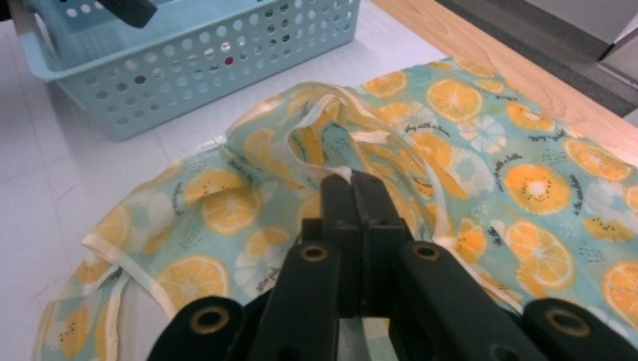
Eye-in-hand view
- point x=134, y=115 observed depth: 28.0 centimeters
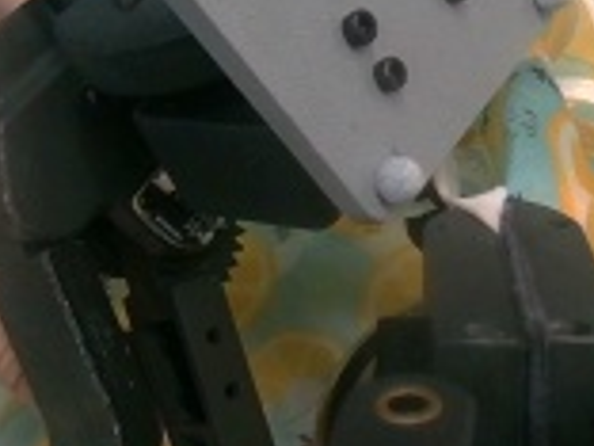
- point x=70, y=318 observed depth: 13.4 centimeters
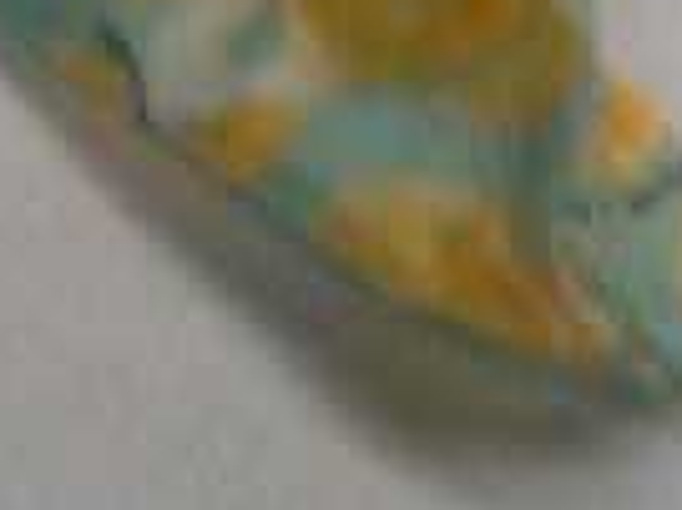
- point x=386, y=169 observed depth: 19.7 centimeters
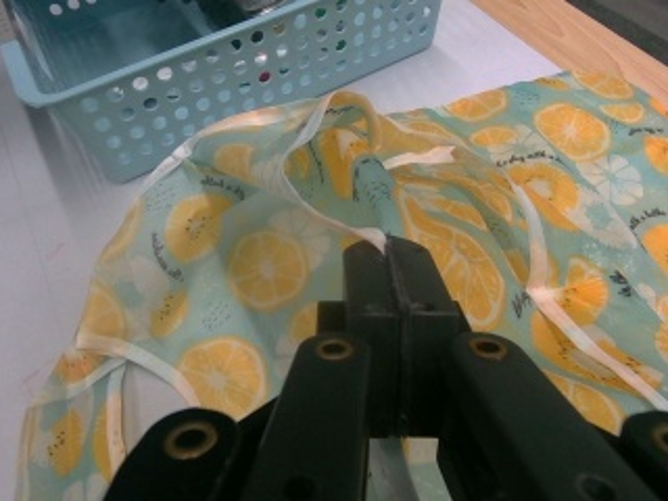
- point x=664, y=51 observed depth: 130.0 centimeters
